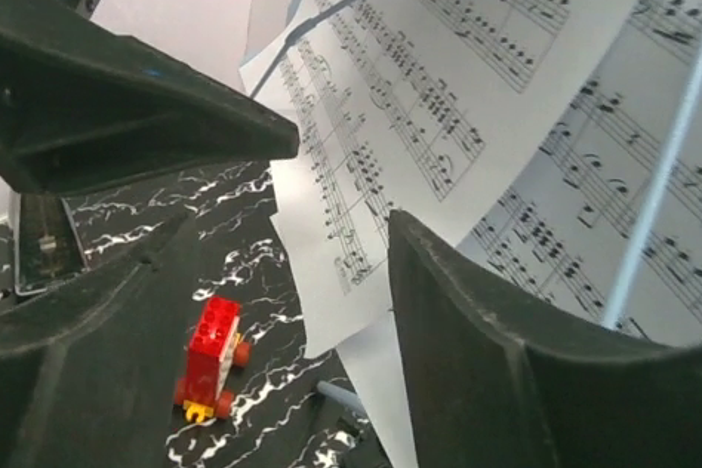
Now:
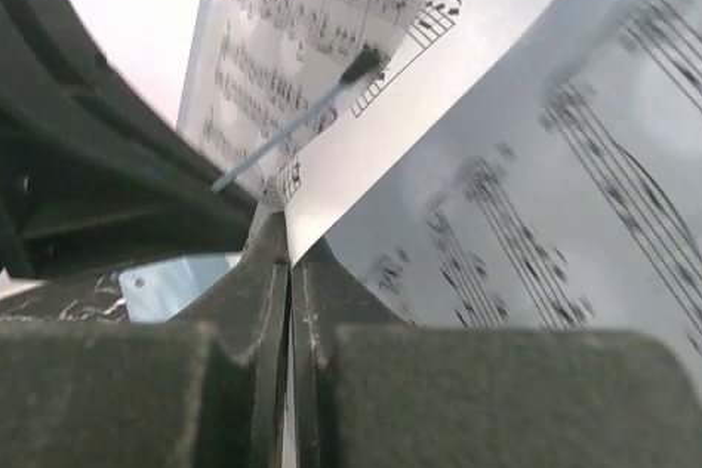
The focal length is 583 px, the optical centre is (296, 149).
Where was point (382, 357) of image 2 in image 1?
on the gripper
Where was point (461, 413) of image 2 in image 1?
on the gripper
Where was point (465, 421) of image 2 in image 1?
on the gripper
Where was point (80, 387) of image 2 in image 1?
on the gripper
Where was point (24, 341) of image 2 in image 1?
on the gripper
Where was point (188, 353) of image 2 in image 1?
on the gripper
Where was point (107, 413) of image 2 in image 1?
on the gripper
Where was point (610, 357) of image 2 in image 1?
on the gripper
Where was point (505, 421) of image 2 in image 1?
on the gripper
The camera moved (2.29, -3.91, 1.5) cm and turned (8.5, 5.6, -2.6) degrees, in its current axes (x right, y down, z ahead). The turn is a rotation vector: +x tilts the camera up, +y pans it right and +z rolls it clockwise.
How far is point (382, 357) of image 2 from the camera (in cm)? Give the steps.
Match in image 1: it moves with the camera, so can't triangulate
Depth by eye ≈ 3.2 cm
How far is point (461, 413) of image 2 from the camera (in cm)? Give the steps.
Match in image 1: it moves with the camera, so can't triangulate
Depth by eye ≈ 3.0 cm
